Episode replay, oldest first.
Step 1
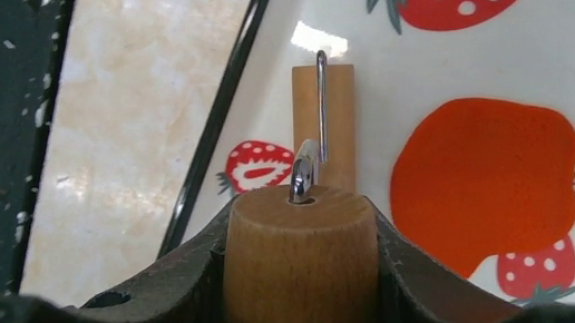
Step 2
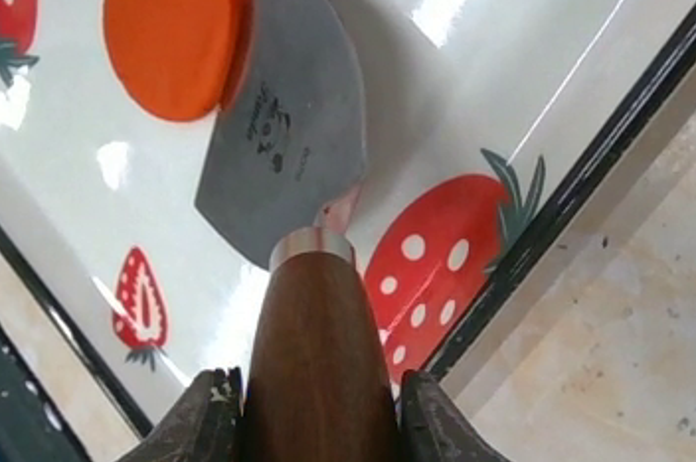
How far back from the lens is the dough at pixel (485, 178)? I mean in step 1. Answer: 262 mm
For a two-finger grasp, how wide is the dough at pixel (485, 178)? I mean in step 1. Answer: 102 mm
